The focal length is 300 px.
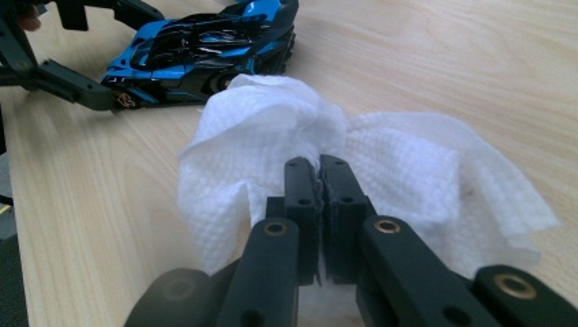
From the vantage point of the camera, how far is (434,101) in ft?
0.45

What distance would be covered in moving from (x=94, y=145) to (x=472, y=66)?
0.23m

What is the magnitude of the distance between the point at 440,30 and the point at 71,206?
0.23 metres

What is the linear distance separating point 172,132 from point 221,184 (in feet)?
0.33

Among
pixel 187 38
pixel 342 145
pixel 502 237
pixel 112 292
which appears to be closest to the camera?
pixel 502 237

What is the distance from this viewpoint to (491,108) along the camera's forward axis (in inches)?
4.96

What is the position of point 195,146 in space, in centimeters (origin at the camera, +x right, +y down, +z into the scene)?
(-3.1, -0.5, 9.8)

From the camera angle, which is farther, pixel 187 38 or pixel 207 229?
pixel 187 38

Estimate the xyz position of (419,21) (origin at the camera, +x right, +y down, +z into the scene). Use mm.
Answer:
(75, -82, 170)

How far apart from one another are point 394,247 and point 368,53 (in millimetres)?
135

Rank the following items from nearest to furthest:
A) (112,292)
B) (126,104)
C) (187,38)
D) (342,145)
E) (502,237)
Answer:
(502,237), (342,145), (112,292), (187,38), (126,104)

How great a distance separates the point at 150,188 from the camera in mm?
159

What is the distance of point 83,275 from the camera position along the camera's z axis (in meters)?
0.14

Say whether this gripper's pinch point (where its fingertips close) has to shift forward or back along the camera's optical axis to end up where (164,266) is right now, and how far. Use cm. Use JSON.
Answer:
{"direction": "forward", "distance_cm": 1.8}

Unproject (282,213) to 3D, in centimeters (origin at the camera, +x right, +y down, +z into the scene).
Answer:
(-0.2, 1.3, 7.6)

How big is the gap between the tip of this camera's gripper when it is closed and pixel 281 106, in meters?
0.03

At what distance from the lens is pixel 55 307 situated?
136 millimetres

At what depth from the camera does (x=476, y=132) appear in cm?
12.0

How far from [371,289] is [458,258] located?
0.03 metres

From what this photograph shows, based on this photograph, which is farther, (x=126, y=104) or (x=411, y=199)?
(x=126, y=104)

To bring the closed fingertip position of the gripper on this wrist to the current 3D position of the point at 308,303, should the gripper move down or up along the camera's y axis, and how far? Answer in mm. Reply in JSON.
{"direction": "down", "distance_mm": 33}

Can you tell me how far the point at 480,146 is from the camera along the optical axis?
9.7cm

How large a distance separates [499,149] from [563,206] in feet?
0.09

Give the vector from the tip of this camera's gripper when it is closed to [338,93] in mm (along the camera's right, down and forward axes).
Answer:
(18, -43, 45)

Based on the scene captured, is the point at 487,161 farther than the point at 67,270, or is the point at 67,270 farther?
the point at 67,270

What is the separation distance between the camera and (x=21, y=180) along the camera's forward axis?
7.88 inches

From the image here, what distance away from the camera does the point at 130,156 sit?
18.0cm
